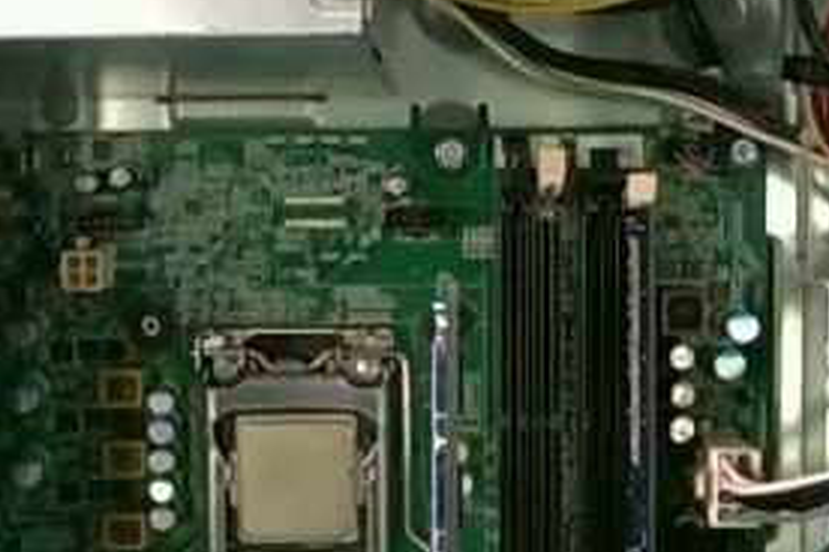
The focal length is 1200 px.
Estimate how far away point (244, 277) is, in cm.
30.2
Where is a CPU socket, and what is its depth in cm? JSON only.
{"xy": [304, 403], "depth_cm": 29.6}
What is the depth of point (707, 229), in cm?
29.6
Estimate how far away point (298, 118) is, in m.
0.30
